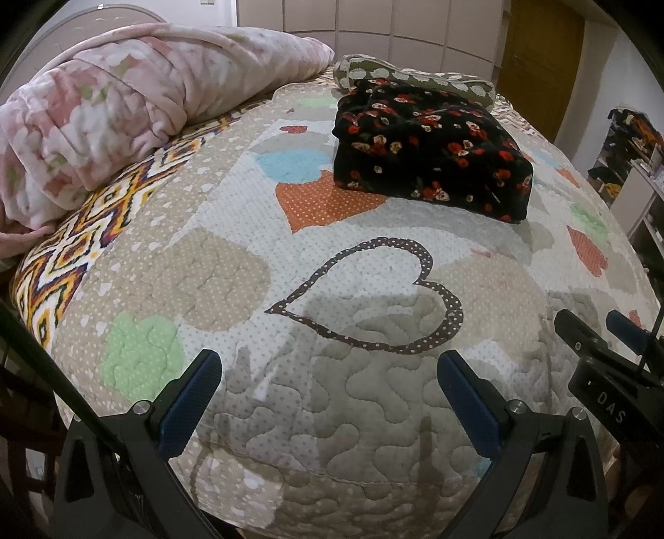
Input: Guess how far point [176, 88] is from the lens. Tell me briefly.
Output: Relative to the camera, point [176, 88] sits at a depth of 30.4 cm.
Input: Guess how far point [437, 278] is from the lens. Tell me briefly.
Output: Relative to the camera, point [437, 278] sits at a depth of 18.7 cm.
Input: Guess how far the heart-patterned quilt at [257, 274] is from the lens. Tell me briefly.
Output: Relative to the camera, the heart-patterned quilt at [257, 274] sits at a depth of 18.5 cm.
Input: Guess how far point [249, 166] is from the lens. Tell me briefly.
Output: Relative to the camera, point [249, 166] sits at a depth of 28.3 cm.
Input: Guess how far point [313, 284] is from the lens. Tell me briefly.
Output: Relative to the camera, point [313, 284] sits at a depth of 18.1 cm.
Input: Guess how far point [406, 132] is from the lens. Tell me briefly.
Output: Relative to the camera, point [406, 132] sits at a depth of 20.5 cm.
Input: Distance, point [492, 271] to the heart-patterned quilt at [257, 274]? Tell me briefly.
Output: As the crow flies, point [492, 271] to the heart-patterned quilt at [257, 274] is 19.6 cm.
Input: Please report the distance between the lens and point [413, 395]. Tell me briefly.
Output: From the lens, point [413, 395] is about 13.0 cm away.
